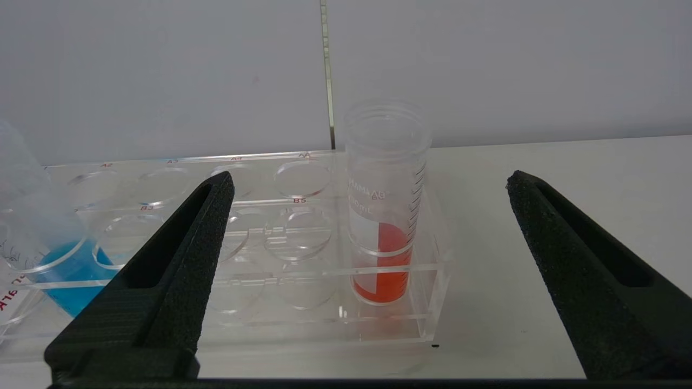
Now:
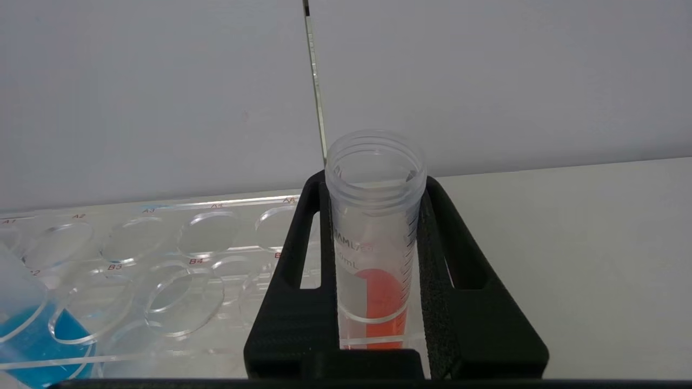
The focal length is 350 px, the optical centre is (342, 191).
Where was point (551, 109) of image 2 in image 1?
[547, 87]
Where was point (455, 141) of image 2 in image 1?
[455, 114]
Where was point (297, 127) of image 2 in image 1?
[305, 95]
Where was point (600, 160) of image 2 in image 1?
[589, 138]
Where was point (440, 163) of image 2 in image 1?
[439, 136]
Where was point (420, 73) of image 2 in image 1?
[426, 46]
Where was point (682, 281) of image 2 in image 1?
[654, 245]
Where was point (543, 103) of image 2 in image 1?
[540, 80]
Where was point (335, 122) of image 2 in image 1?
[342, 91]
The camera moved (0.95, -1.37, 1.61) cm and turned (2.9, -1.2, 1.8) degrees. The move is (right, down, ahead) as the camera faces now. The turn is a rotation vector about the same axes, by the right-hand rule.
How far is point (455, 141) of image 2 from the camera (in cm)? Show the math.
Match in image 1: (455, 114)
Lens distortion: small
Corrected for the turn = (455, 114) rotated by (-2.9, 1.2, -1.8) degrees = (460, 128)
Shift in y = 128 - 141 = -13 px
Pixels from centre = 128 - 191 = -63 px
Depth = (focal length · move down - pixels from centre · move ahead) / shift = (350 · (-1.37) - (-63) · 1.61) / (-13) = (-479.5 - (-101.43)) / (-13) = -378.07 / (-13) = 29.1 cm
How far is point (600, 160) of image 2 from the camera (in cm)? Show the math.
Match in image 1: (589, 138)
Lens distortion: small
Corrected for the turn = (589, 138) rotated by (-2.9, 1.2, -1.8) degrees = (597, 147)
Shift in y = 147 - 160 = -13 px
Pixels from centre = 147 - 191 = -44 px
Depth = (focal length · move down - pixels from centre · move ahead) / shift = (350 · (-1.37) - (-44) · 1.61) / (-13) = (-479.5 - (-70.84)) / (-13) = -408.66 / (-13) = 31.4 cm
